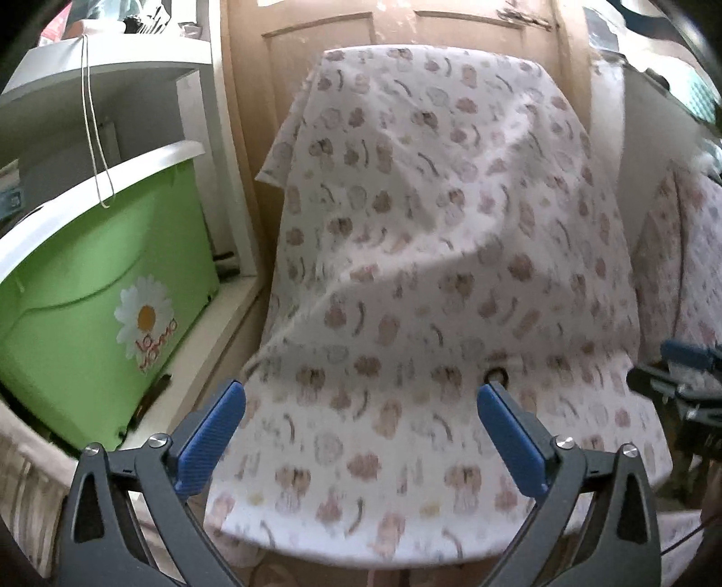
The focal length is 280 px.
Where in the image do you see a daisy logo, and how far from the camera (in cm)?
[146, 319], 28.1 cm

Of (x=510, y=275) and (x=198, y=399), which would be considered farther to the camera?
(x=198, y=399)

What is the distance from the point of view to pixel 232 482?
223mm

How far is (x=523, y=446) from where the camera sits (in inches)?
2.58

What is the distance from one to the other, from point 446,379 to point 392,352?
0.075m

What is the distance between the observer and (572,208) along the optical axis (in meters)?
0.263

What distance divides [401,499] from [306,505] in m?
0.091

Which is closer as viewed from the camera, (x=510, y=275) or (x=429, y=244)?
(x=510, y=275)

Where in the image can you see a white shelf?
(104, 72)

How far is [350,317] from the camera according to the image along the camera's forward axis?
0.293m

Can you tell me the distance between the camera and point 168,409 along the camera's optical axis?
27.5 centimetres

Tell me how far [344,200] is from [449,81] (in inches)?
9.90

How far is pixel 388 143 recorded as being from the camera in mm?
318

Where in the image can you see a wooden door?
[406, 27]

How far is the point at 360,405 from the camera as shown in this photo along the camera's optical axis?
301 mm

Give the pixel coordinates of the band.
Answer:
(496, 375)

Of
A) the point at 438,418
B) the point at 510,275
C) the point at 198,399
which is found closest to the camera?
the point at 510,275

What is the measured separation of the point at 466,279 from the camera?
0.262 metres

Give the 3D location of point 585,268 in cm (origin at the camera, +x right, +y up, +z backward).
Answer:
(28.6, 4.1, -26.4)

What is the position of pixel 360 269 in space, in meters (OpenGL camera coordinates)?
(0.002, 0.034, -0.295)

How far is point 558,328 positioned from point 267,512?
1.279ft
